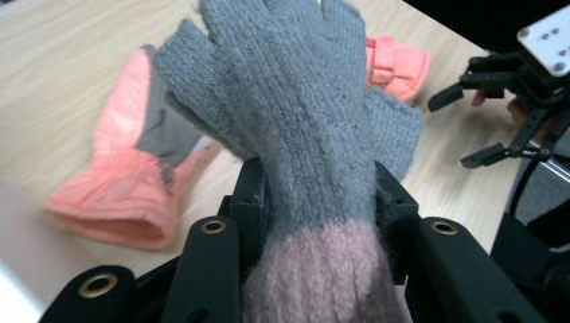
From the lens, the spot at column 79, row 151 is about 11.0 inches away.
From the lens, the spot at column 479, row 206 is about 12.8 inches away.
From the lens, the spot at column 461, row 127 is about 14.8 inches away.
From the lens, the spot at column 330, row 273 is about 2.8 inches away.
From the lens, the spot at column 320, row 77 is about 3.6 inches away.
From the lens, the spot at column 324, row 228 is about 3.0 inches away.
